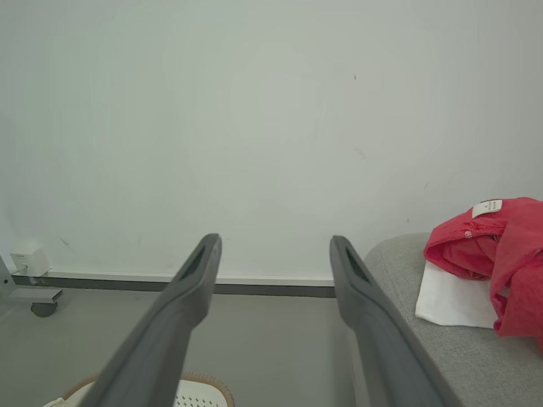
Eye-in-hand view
What distance is pixel (64, 365) from the camera at? Reply in plain English.
Answer:
Close to 65.1 centimeters.
does pixel (156, 47) sit closer to the lens than pixel (444, 46) does
(Y/N)
Answer:
N
What distance separates pixel (70, 346) from the camera? Reply in plain English.
Answer:
Roughly 70.9 centimeters from the viewpoint.
What's the range from the camera to pixel (538, 129)? Reply in plain English.
Answer:
It's roughly 57.4 centimeters from the lens.
What's the spatial distance between pixel (516, 342) and pixel (64, 365)? Reply in plain English.
Answer:
Just about 89.9 centimeters.
Which is nearer to the camera, would you say: pixel (516, 342) or pixel (103, 245)? Reply in plain English.
Answer:
It looks like pixel (516, 342) is nearer.
I'd like to know the distance between pixel (538, 129) and pixel (103, 245). Reply in plain English.
Answer:
The distance is about 118.0 centimeters.
